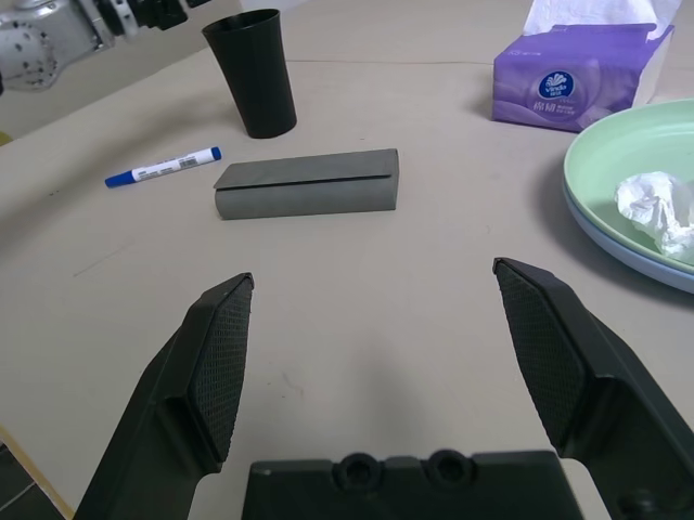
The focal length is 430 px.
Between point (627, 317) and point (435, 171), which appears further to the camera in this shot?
point (435, 171)

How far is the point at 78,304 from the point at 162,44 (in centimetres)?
109.1

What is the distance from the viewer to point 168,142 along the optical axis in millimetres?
531

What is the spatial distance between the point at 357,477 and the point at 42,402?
0.883 feet

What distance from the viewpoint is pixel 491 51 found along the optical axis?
0.57m

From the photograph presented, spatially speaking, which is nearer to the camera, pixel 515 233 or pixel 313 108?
pixel 515 233

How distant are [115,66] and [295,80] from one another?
739 millimetres

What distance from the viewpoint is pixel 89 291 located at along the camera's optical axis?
0.33 meters

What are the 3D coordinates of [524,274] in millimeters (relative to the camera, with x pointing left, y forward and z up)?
(-47, 110, -4)

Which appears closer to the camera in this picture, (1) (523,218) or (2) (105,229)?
(1) (523,218)

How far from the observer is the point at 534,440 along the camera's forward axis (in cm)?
19.3

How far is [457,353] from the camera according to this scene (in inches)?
9.18

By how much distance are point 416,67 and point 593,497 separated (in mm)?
532

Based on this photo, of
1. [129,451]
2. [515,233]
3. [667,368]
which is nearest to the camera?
[129,451]

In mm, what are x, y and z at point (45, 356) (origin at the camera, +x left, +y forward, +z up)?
(202, 284, -66)

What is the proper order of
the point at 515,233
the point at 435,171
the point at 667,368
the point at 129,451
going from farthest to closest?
the point at 435,171, the point at 515,233, the point at 667,368, the point at 129,451

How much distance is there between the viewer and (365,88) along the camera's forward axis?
0.54m

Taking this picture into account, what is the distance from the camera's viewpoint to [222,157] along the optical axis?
0.47 meters

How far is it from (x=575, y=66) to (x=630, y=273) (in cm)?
19.1

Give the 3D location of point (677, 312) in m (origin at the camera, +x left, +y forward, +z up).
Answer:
(-0.184, 0.231, -0.029)

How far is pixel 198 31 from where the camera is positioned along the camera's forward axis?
123.3 cm

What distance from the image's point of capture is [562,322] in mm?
90

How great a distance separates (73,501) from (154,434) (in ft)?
0.59
